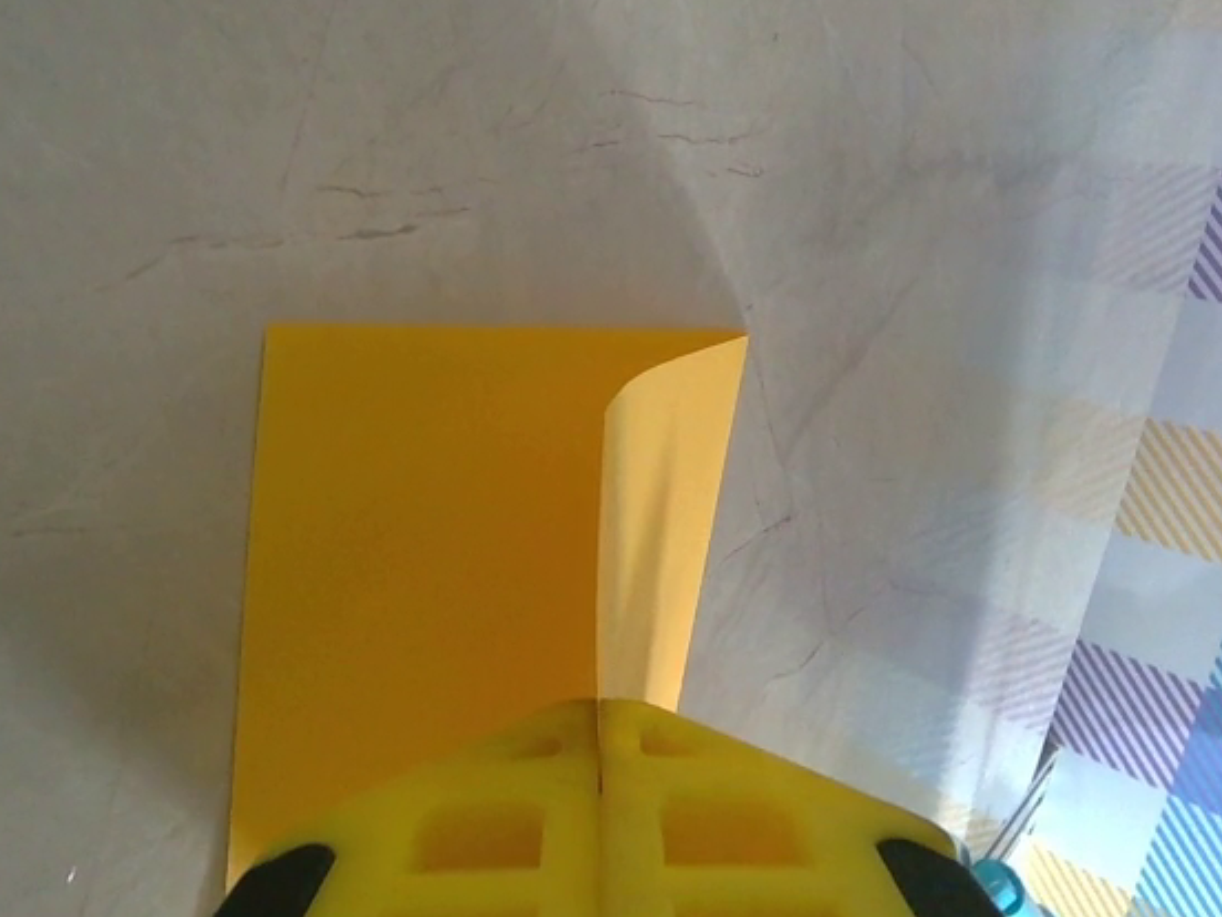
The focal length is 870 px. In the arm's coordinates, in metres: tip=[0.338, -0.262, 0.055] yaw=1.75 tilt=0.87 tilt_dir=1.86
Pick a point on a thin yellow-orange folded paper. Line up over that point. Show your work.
Thin yellow-orange folded paper: pixel (428, 528)
Where the gripper would land: (425, 646)
Offset right in the picture ≈ 0.002 m
Offset up in the picture ≈ 0.016 m
Picture right, in the arm's axes = (cos(yaw), sin(yaw)) = (cos(1.75), sin(1.75)) = (-0.178, 0.984)
Picture up, in the arm's axes = (-sin(yaw), cos(yaw)) = (-0.984, -0.178)
Move = offset right * picture right + offset up * picture up = 0.002 * (-0.178, 0.984) + 0.016 * (-0.984, -0.178) = (-0.016, -0.001) m
Goal = tip + move = (0.338, -0.262) + (-0.016, -0.001) = (0.322, -0.263) m
Length of the move = sqrt((-0.016)^2 + (-0.001)^2) = 0.016 m
Already lined up (within 0.02 m)? 0.016 < 0.02, so yes
